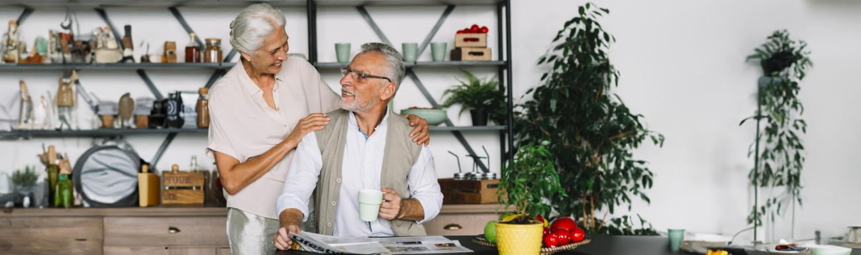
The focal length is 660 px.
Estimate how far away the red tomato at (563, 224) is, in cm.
177.9
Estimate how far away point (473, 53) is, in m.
3.61
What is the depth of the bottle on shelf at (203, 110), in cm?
352.9
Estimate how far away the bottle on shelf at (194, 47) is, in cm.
357.6
